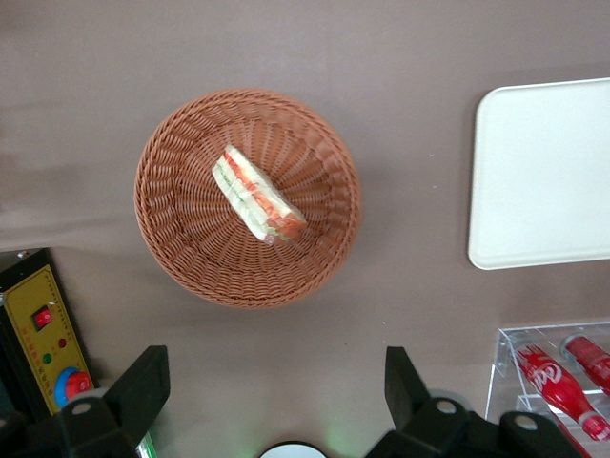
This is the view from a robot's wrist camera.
Which is nearer to us in this shot, the spot at (550,104) or the spot at (261,229)? Tell me briefly.
Answer: Going with the spot at (261,229).
Depth comparison between the spot at (490,268) and the spot at (144,31): which is farther? Tell me briefly.
Answer: the spot at (490,268)
Tell me the distance from the camera to the spot at (25,32). I need it in cm. Tell me briefly.
Answer: I'd estimate 45.4 cm.
